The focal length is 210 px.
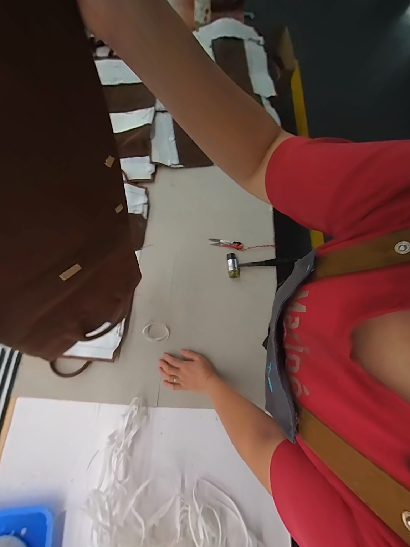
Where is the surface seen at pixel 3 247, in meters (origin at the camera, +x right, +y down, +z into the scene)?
(-0.249, -0.032, 0.258)

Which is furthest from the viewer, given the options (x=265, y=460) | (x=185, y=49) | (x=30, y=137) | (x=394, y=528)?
(x=265, y=460)

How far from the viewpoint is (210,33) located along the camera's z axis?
792 millimetres

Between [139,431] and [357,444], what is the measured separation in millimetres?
499

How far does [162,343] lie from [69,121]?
486mm

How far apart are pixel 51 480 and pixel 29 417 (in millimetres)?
149

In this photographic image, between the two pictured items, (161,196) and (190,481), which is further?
(161,196)

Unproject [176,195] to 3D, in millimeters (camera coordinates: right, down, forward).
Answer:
(-93, -252, 678)

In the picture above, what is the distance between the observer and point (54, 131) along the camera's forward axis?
24.9cm

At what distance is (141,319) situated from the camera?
577mm

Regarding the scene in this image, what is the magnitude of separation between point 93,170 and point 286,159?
24.8 centimetres

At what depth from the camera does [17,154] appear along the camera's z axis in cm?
25.2

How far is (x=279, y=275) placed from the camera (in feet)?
1.971

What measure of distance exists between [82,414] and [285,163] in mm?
697

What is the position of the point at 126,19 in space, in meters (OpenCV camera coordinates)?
(-0.055, -0.178, 0.147)

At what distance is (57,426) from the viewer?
20.46 inches

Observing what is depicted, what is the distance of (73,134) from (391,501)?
0.444 meters

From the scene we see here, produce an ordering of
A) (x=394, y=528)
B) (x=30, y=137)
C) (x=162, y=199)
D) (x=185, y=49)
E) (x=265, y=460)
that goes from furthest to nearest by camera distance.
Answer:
(x=162, y=199), (x=265, y=460), (x=30, y=137), (x=185, y=49), (x=394, y=528)

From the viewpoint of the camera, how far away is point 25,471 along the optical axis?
0.478m

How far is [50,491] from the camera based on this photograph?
1.546 feet

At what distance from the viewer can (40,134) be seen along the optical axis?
0.248m

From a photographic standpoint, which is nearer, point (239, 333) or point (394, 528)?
point (394, 528)

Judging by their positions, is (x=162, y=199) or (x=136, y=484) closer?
(x=136, y=484)
